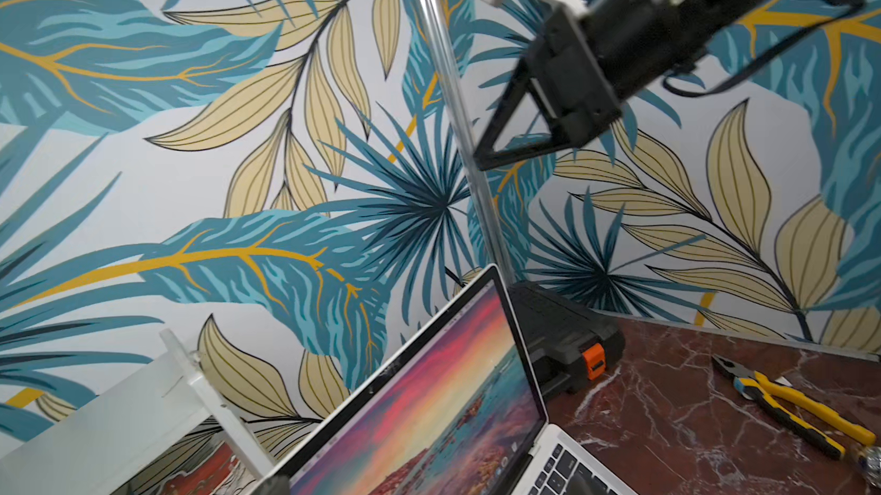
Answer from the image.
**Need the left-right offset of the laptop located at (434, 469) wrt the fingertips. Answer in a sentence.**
The arm's lateral step to align the jaws with the laptop located at (434, 469) is 8 mm right.

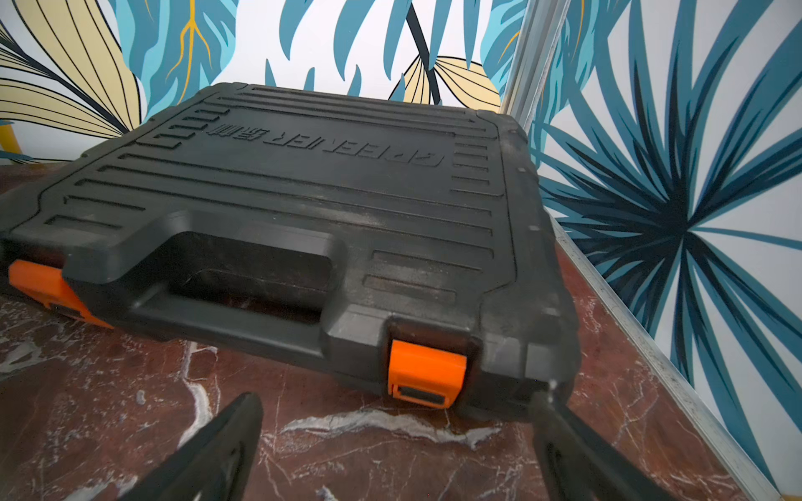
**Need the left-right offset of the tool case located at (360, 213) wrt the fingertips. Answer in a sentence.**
The arm's lateral step to align the jaws with the tool case located at (360, 213) is 23 mm left.

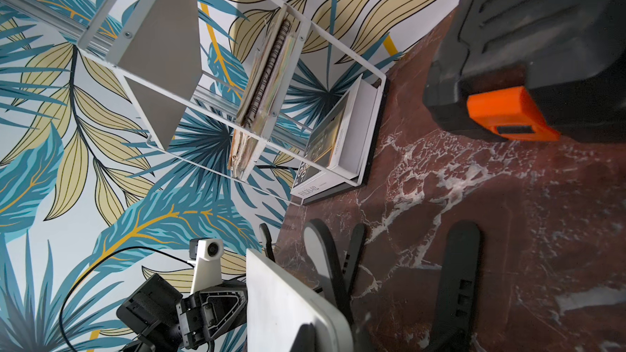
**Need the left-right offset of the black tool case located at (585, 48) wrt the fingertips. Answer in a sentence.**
The arm's lateral step to align the jaws with the black tool case located at (585, 48) is 108 mm right.

